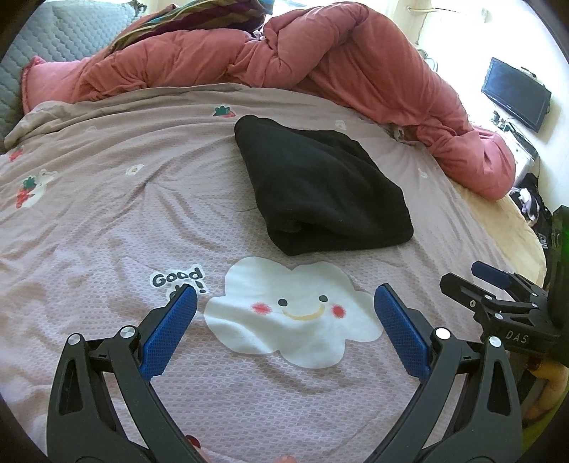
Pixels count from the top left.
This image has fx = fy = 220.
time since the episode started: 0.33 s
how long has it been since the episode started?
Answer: it's been 0.33 s since the episode started.
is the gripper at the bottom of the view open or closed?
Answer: open
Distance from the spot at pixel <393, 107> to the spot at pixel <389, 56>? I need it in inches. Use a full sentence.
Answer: Taking depth into account, the spot at pixel <389, 56> and the spot at pixel <393, 107> are 6.7 inches apart.
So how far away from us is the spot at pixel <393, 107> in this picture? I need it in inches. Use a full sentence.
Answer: Looking through the camera, the spot at pixel <393, 107> is about 20.2 inches away.
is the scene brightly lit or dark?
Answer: brightly lit
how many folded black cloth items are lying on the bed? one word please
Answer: one
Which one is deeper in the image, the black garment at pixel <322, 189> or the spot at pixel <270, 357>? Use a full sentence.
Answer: Comparing the spot at pixel <270, 357> with the black garment at pixel <322, 189>, the object at greater depth is the black garment at pixel <322, 189>.
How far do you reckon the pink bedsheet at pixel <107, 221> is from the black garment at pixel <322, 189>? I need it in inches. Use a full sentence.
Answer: The 3D distance between the pink bedsheet at pixel <107, 221> and the black garment at pixel <322, 189> comes to 9.0 inches.
